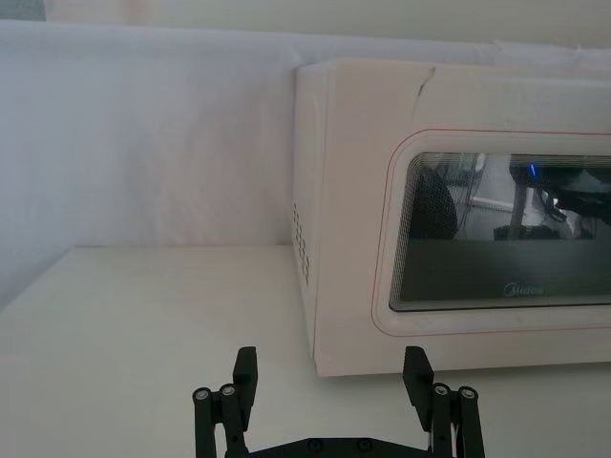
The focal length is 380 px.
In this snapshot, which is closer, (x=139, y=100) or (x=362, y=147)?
(x=362, y=147)

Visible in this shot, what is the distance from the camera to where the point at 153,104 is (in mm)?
486

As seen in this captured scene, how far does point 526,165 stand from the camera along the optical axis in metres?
0.260

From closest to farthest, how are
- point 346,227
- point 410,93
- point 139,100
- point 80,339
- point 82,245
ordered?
point 410,93 → point 346,227 → point 80,339 → point 139,100 → point 82,245

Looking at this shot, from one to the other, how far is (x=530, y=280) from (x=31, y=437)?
0.388 meters

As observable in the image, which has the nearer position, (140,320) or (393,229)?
(393,229)

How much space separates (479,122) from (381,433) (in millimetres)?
227

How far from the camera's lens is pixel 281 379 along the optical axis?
32.3cm

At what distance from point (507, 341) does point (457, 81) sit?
211 millimetres

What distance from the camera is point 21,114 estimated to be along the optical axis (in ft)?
1.560

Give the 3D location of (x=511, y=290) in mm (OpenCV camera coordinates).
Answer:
(161, 49, 299)

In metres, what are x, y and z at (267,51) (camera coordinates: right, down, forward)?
(-0.052, -0.224, 0.474)

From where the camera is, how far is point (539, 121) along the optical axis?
24.0 cm

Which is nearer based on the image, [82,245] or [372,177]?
[372,177]

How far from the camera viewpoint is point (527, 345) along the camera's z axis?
0.312 meters

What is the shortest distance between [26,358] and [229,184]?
0.992 ft

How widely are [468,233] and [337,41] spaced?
32.8cm

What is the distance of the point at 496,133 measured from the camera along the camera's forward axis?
0.788ft

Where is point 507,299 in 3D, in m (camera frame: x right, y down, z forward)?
(0.159, 0.056, 0.301)

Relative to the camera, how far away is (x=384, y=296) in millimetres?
281

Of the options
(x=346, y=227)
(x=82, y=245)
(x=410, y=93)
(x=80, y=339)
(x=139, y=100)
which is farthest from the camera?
(x=82, y=245)

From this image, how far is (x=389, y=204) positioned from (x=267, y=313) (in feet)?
0.710

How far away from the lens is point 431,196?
0.848ft
